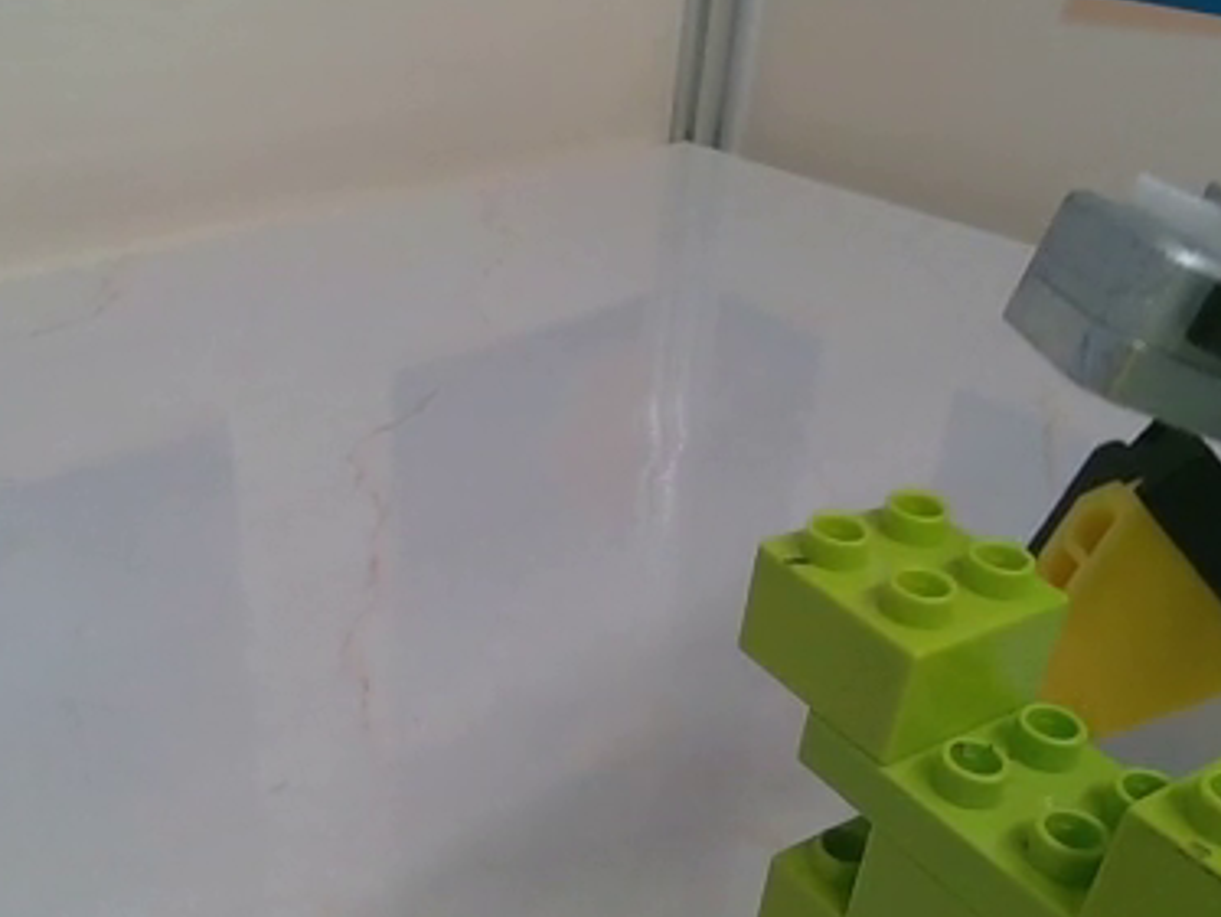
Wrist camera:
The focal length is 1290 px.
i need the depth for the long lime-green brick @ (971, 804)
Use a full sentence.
The distance from the camera to the long lime-green brick @ (971, 804) is 16.6 centimeters.
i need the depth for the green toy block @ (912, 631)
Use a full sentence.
The distance from the camera to the green toy block @ (912, 631) is 16.7 centimeters.
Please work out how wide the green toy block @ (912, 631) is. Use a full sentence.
The green toy block @ (912, 631) is approximately 3.8 centimeters in width.
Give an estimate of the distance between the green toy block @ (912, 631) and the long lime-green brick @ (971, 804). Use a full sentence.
The distance separating the green toy block @ (912, 631) and the long lime-green brick @ (971, 804) is roughly 2.4 centimeters.
